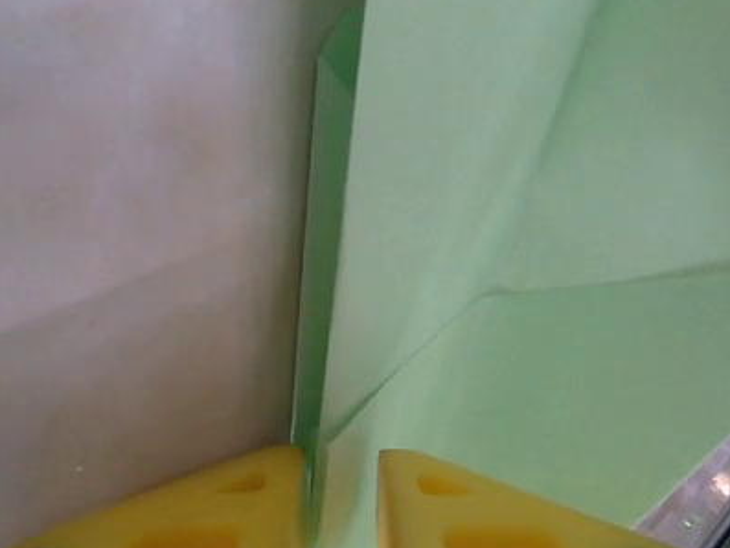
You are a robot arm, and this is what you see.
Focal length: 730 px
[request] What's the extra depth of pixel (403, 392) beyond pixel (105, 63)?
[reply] 1.9 inches farther.
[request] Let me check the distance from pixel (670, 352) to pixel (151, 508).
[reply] My estimate is 3.4 inches.
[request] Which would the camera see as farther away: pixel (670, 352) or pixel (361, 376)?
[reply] My answer is pixel (670, 352).
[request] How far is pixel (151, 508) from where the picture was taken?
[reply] Somewhere near 3.0 inches.
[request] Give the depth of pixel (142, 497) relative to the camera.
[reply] 3.1 inches from the camera.
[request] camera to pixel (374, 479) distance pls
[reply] The camera is 4.2 inches from pixel (374, 479).
